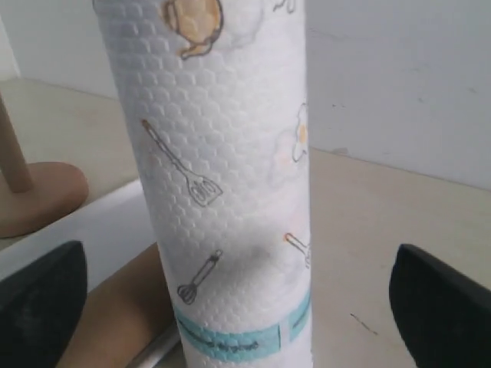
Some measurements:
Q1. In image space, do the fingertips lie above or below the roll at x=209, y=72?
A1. The fingertips appear below the roll at x=209, y=72 in the photo.

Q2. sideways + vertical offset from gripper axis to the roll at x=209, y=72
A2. You'd move 0.4 in to the left and 2.3 in up.

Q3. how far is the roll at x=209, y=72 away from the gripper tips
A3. Estimated at 2.5 in.

